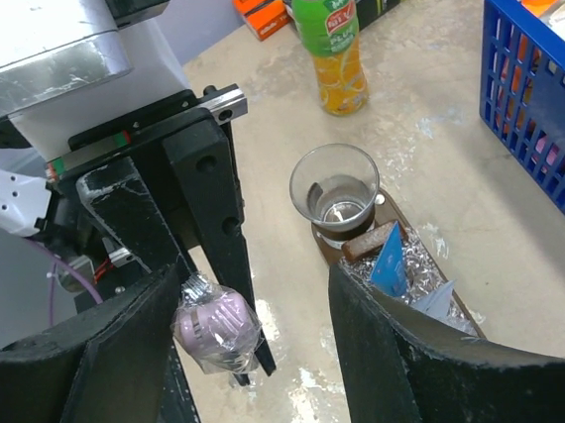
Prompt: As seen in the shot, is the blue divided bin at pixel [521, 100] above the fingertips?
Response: Yes

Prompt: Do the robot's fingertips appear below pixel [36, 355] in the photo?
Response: No

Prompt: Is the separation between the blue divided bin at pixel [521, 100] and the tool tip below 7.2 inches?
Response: No

